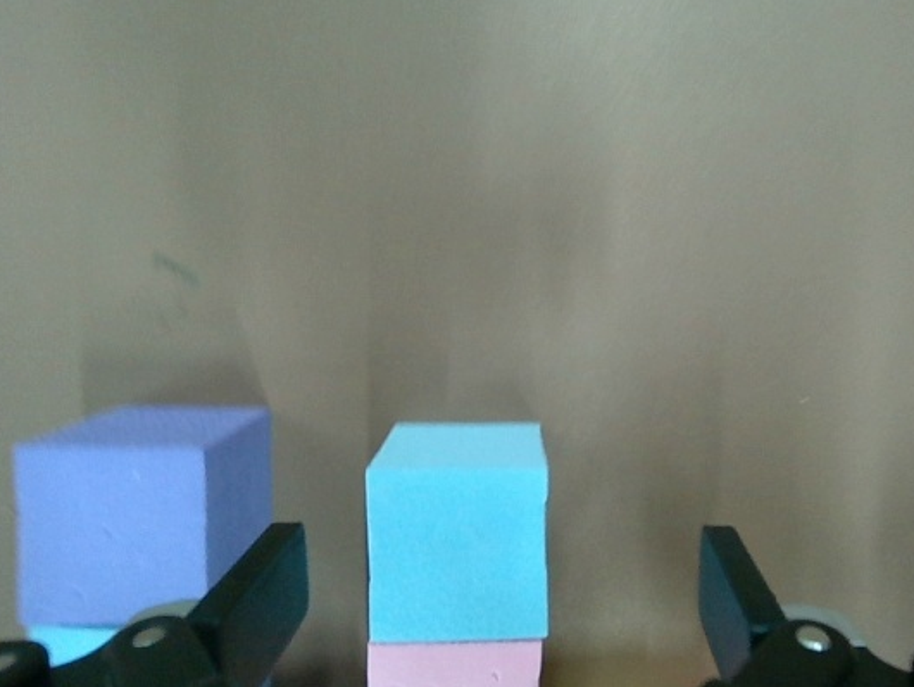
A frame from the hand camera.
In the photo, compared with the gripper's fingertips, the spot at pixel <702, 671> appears lower.
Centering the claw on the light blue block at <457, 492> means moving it 0.7 inches to the left and 0.0 inches up.
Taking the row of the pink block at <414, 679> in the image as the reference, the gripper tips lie above it.
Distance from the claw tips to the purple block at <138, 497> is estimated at 5.0 inches.
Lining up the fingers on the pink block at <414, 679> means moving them 1.3 inches to the left and 2.5 inches down.
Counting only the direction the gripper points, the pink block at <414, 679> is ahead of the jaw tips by 1.9 inches.
